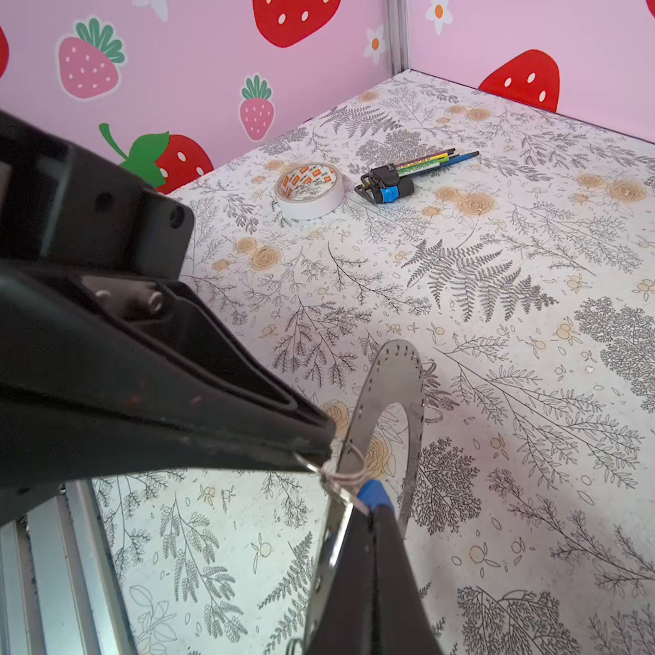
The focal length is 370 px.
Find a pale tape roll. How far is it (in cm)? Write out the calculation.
Position in the image: (309, 187)
Opposite edges: (276, 196), (343, 184)
Apparent size = sqrt((343 - 276)^2 + (196 - 184)^2) = 68 px
Physical size ≈ 9.1 cm
Depth = focal length * physical size / apparent size = 370 * 9.1 / 68 = 49.5 cm
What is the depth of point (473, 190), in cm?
46.7
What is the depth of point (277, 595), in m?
0.239
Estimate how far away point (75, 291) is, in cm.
8.4
